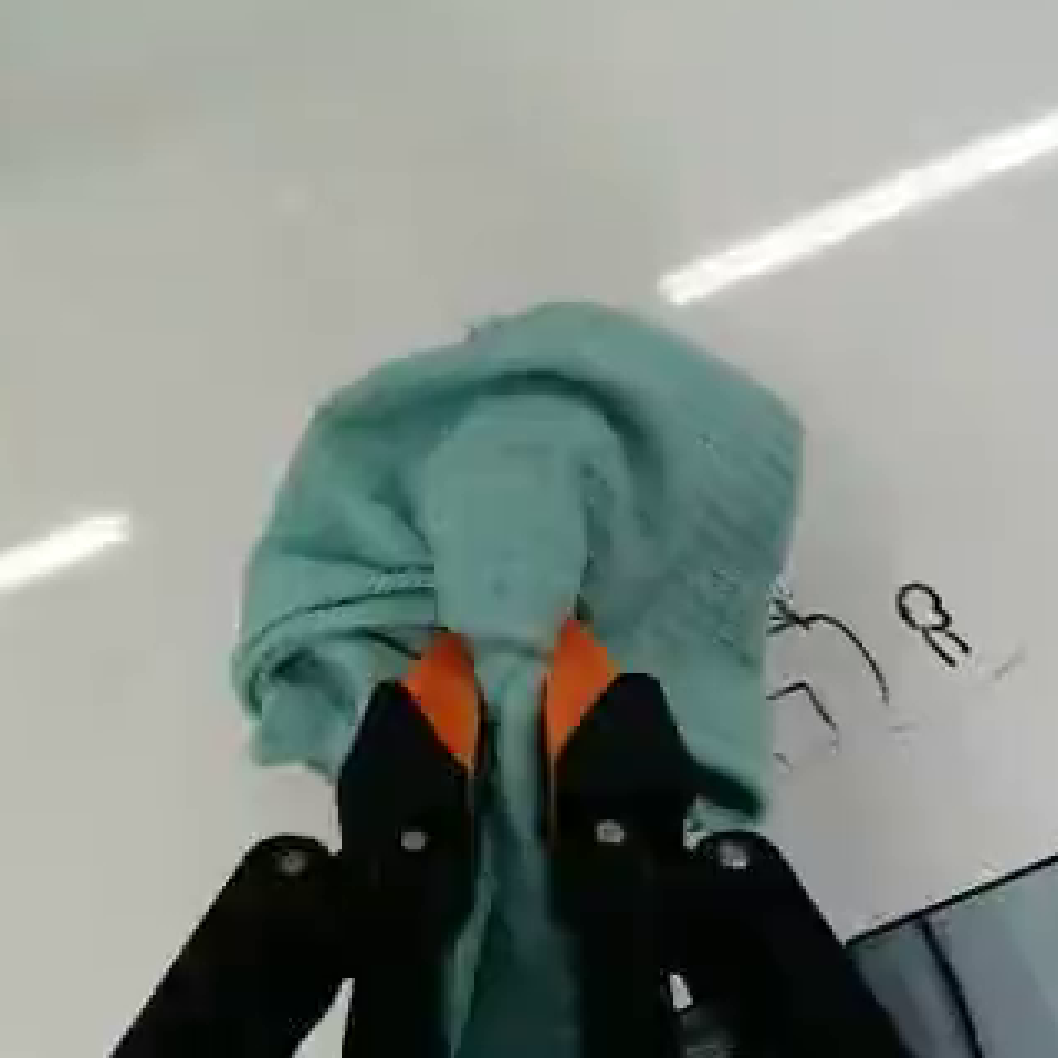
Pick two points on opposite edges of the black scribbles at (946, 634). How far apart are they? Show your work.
True span ≈ 3.5 cm
Edges: (902, 586), (971, 662)
Span in pixels = sqrt((971 - 902)^2 + (662 - 586)^2) = 103 px
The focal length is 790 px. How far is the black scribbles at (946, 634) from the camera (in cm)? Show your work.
Distance = focal length * true span / span in pixels = 790 * 3.5 / 103 = 26.8 cm
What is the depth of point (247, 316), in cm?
34.3
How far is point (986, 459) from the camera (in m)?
0.290
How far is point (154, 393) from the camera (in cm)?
34.2
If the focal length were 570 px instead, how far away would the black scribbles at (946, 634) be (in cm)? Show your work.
Distance = focal length * true span / span in pixels = 570 * 3.5 / 103 = 19.4 cm
